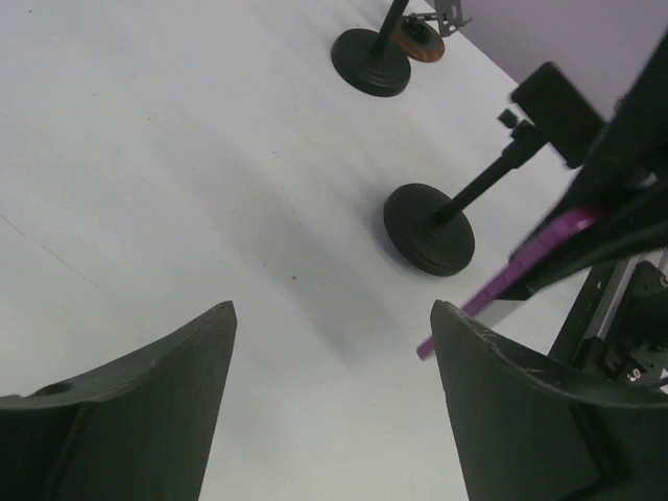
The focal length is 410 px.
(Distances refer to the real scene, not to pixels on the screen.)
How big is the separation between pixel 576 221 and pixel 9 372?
1.196 ft

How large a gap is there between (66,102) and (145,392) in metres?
0.418

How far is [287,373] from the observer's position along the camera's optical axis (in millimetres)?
348

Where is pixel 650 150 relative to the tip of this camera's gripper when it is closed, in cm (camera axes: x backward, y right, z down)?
(-0.4, 12.1, -5.7)

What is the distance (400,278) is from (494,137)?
29.2cm

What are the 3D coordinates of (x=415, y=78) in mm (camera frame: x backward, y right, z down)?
(-578, 112, -249)

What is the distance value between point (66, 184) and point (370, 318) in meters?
0.300

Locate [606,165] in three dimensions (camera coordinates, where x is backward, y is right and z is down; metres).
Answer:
(-0.161, 0.108, -0.035)

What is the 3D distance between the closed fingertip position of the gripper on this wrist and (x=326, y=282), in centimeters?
24.7

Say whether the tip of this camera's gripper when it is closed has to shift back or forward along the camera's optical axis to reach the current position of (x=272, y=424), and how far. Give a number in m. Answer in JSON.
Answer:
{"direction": "forward", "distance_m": 0.178}

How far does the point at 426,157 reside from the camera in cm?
51.7

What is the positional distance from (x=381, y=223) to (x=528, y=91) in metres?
0.204

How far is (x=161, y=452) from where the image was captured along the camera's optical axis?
8.7 centimetres

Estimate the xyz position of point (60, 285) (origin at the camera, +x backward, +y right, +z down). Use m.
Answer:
(-0.319, -0.220, 0.025)

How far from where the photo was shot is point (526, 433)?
0.075m

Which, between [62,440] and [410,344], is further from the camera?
[410,344]

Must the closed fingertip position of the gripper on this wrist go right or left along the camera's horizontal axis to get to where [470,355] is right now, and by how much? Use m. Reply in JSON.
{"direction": "right", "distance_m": 0.036}

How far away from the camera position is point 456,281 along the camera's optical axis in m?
0.448

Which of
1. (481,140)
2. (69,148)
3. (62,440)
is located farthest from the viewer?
(481,140)

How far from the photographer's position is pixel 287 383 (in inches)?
13.56

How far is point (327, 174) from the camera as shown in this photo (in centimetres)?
45.3

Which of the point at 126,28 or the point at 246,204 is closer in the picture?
the point at 246,204

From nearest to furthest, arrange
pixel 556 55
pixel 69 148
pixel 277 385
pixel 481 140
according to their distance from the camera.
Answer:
1. pixel 277 385
2. pixel 69 148
3. pixel 481 140
4. pixel 556 55

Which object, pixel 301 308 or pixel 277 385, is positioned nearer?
pixel 277 385

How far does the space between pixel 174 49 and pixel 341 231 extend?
11.16 inches

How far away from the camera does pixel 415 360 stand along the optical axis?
1.288 ft

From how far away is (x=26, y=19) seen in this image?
1.354ft
